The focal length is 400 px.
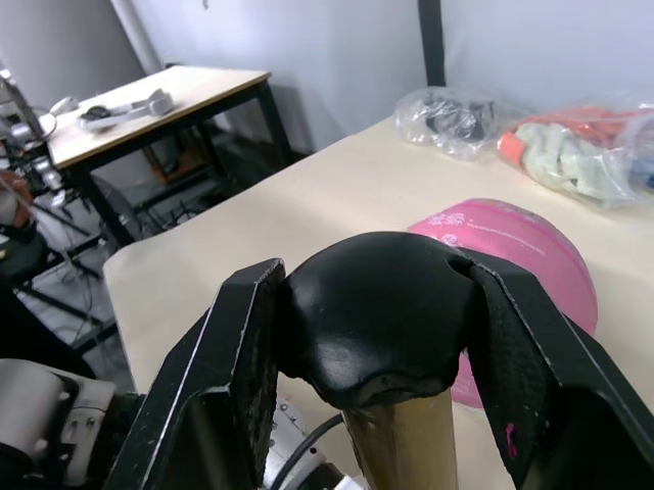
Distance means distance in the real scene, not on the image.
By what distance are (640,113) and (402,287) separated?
2.163ft

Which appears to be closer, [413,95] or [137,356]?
[137,356]

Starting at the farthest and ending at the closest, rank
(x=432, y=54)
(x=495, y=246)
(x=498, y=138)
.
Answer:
(x=432, y=54)
(x=498, y=138)
(x=495, y=246)

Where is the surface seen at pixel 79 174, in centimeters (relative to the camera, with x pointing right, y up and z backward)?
(-76.5, 20.5, -122.0)

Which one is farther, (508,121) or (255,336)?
(508,121)

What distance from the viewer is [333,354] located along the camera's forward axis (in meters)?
0.07

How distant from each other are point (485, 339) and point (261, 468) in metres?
0.05

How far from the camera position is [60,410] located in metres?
0.27

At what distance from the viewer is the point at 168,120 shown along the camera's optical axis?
4.246 feet

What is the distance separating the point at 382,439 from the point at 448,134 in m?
0.69

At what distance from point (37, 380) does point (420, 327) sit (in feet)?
0.98

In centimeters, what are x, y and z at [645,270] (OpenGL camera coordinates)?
(33.8, -3.2, -41.5)

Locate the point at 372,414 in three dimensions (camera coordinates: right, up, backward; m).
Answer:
(0.010, -0.039, -0.088)

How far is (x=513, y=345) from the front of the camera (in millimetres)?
68

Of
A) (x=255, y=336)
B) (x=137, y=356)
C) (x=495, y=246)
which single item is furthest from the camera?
(x=137, y=356)

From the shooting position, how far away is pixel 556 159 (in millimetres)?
527

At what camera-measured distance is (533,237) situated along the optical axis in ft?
0.92

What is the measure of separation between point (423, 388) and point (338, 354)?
0.051ft

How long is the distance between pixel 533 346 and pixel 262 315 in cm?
4.7

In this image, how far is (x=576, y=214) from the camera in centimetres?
50.8

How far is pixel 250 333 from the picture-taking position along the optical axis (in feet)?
0.23

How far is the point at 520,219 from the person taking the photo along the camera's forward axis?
292 millimetres

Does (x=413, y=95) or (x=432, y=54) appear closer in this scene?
(x=413, y=95)
